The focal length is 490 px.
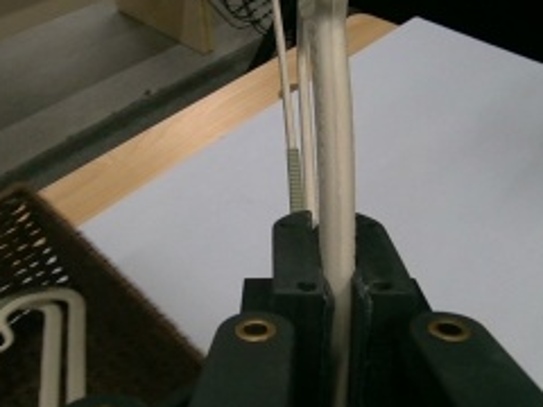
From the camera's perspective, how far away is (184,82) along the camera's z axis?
173.3cm

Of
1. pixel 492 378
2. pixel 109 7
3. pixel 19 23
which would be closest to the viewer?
pixel 492 378

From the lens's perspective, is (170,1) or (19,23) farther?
(170,1)

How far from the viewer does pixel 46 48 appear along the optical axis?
1.90 m

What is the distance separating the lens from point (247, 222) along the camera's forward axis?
1.513ft

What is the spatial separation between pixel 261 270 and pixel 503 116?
35.2 cm

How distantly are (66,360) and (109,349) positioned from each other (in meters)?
0.03

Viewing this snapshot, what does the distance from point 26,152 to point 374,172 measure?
4.236ft

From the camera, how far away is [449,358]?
65 mm

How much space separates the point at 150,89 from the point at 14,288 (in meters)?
1.43

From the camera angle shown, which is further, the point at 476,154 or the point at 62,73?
the point at 62,73

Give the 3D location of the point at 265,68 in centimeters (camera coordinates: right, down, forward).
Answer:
(-0.8, -18.5, 68.4)

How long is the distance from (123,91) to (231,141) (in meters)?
1.28

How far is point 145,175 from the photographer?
1.757 feet

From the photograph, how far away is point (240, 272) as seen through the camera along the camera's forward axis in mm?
422

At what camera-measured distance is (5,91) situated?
1.71m

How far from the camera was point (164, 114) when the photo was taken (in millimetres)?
1616

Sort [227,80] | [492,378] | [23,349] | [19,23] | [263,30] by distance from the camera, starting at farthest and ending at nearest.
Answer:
[263,30] > [227,80] > [19,23] > [23,349] > [492,378]

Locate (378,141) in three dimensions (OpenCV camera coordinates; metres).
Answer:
(0.118, -0.068, 0.543)

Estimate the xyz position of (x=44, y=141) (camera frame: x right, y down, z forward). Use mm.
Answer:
(-698, -190, 1517)

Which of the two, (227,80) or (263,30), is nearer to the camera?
(227,80)

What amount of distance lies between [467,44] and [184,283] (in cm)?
52.7

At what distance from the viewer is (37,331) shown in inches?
14.85
